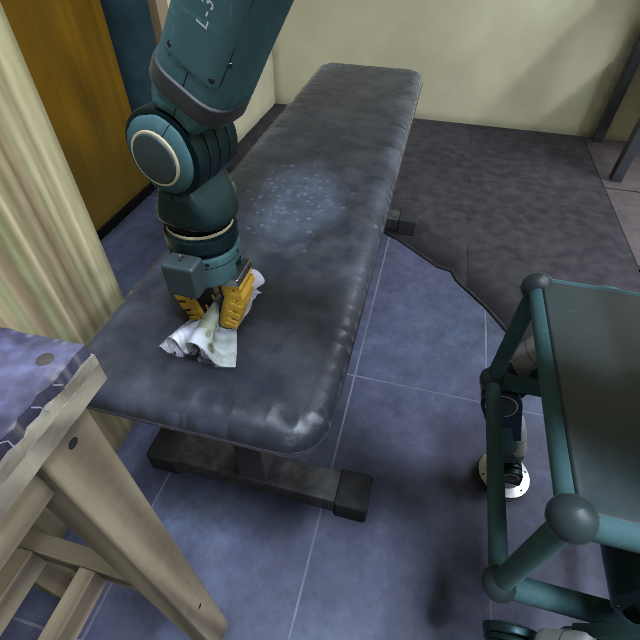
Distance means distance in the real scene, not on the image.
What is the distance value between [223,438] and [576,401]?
1.066 ft

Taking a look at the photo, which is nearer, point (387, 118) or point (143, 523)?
point (143, 523)

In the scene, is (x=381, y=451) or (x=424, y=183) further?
(x=424, y=183)

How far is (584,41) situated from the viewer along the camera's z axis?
69.13 inches

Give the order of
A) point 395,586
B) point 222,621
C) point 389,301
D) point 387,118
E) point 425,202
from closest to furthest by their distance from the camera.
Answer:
point 222,621
point 395,586
point 387,118
point 389,301
point 425,202

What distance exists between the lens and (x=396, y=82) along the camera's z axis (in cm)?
112.7

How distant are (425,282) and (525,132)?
1.260 m

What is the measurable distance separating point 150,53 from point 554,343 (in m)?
1.426

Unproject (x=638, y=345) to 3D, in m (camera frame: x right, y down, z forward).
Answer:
(0.306, 0.025, 0.416)

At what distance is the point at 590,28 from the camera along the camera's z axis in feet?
5.655

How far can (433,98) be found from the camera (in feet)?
6.687

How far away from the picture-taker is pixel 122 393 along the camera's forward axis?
0.445m

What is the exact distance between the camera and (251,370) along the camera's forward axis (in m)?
0.462

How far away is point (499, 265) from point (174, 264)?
1.139 m

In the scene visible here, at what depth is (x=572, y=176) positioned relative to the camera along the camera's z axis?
171.1 centimetres

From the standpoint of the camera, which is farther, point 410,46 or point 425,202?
point 410,46

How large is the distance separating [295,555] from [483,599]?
311mm

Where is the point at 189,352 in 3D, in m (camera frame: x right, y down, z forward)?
(-0.138, 0.034, 0.458)

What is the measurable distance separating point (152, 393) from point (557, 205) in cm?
158.6

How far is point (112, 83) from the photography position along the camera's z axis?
130.0 cm

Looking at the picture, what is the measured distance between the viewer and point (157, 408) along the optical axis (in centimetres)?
43.7

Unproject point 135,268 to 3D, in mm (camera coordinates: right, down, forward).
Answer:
(-545, -152, 1278)

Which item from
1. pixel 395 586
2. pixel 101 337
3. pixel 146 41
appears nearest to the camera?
pixel 101 337
